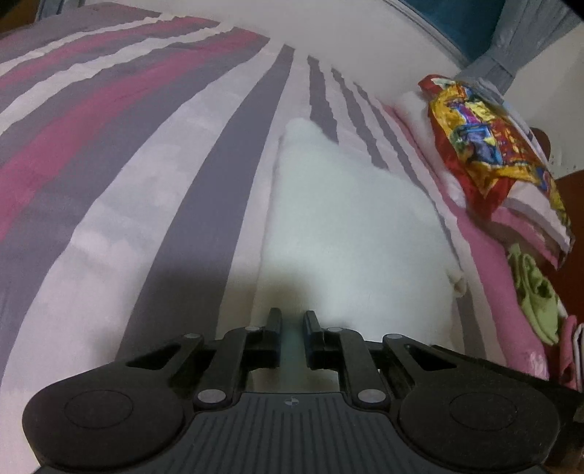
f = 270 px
Need depth of the striped bedspread at (110, 182) from the camera. Tell me briefly. Write missing for anything that's not in the picture. -> Looks like 146 millimeters.
Would you say the spot at pixel (499, 213) lies more than 200 millimeters from where the camera is? -> yes
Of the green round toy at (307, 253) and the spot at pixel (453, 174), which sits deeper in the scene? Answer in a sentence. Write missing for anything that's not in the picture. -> missing
